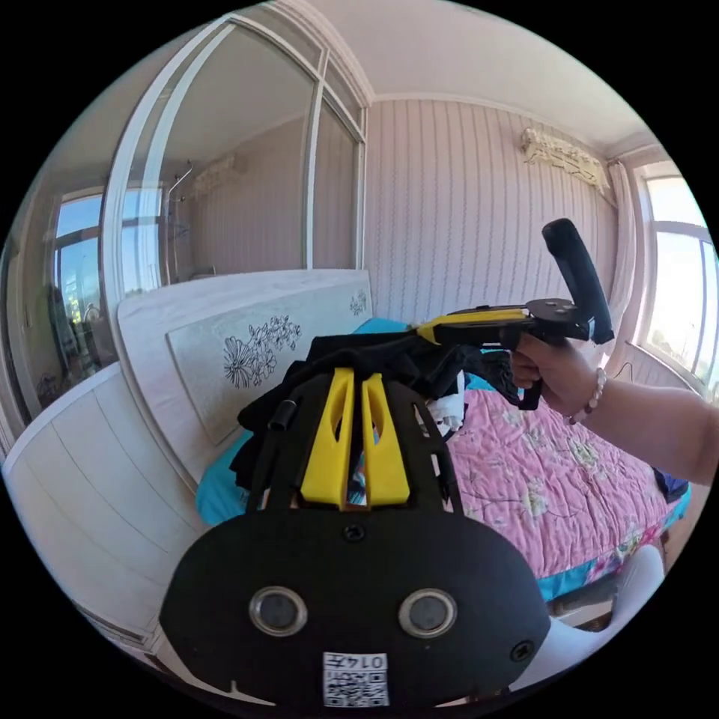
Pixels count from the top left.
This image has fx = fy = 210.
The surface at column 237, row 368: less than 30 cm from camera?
no
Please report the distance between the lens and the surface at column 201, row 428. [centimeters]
About 49.0 cm from the camera.
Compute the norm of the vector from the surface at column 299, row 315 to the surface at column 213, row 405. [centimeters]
Approximately 50.2 cm.
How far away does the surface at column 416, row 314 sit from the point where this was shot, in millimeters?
It's roughly 1674 mm from the lens.
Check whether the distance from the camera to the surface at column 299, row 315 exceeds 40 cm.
yes
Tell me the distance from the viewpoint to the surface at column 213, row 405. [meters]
Estimated at 0.525 m.
